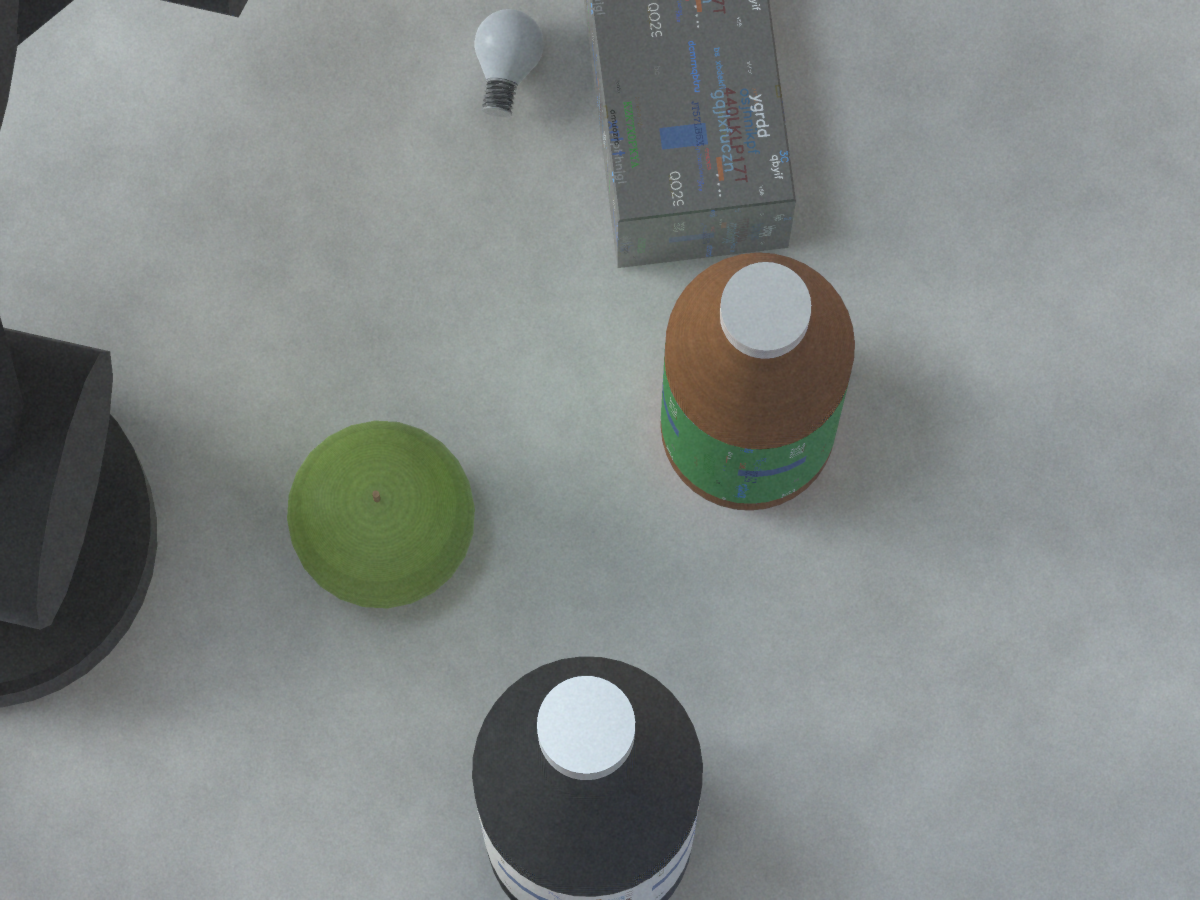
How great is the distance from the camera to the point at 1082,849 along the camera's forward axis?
5.773 feet

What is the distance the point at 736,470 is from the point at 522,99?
0.192m

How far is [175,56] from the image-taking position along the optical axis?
1816mm

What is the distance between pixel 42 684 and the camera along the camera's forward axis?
174.2 cm

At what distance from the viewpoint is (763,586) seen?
177.8 cm

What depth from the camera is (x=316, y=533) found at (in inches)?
67.99

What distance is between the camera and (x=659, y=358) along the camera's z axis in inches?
70.64

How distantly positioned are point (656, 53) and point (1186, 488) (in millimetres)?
257

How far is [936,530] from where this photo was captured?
5.846ft

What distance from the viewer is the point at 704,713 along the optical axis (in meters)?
1.769

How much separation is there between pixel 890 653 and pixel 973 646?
31 millimetres

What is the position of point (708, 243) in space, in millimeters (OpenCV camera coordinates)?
(40, -76, 1778)

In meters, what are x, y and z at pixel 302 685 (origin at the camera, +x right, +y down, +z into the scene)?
(-0.110, 0.087, 1.771)

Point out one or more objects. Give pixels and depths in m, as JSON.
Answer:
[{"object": "bulb", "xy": [506, 56], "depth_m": 1.792}]

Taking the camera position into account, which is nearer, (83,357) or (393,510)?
(83,357)

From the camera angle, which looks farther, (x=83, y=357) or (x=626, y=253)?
(x=626, y=253)

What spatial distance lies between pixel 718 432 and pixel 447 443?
0.167m
